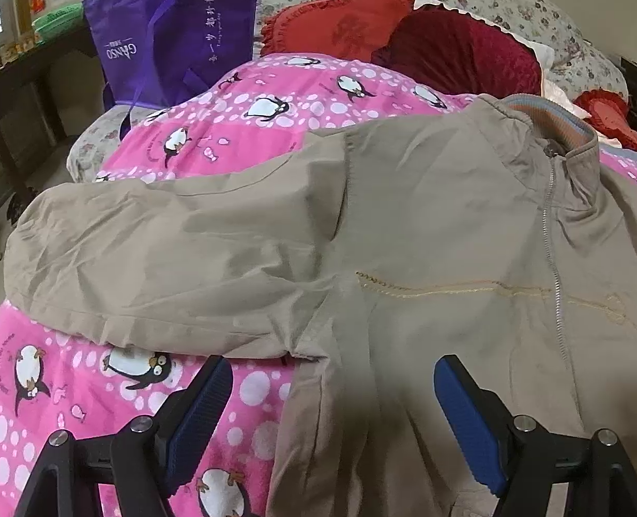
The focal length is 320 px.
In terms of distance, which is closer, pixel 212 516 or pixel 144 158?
pixel 212 516

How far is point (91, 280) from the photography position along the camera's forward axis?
0.641ft

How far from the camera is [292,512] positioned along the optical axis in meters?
0.119

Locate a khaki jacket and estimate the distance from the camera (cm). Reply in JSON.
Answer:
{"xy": [463, 290], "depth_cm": 20.3}

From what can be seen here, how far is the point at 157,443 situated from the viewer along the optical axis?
6.3cm

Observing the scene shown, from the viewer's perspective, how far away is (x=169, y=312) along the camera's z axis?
6.15 inches

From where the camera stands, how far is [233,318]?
0.162 metres

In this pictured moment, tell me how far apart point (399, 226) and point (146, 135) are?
1.049ft

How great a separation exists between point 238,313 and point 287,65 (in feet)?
1.213

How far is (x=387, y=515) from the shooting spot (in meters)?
0.124

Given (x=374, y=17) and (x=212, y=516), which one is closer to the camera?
(x=212, y=516)

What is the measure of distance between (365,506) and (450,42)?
0.826m

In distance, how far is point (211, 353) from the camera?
6.41 inches

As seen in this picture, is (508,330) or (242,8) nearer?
(508,330)

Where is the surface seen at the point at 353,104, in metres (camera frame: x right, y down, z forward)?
(0.036, -0.169, 0.317)

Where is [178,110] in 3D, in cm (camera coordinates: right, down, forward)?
(-18.1, -19.3, 35.1)

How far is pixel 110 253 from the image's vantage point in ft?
0.703

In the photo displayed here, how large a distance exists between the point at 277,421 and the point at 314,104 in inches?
11.54
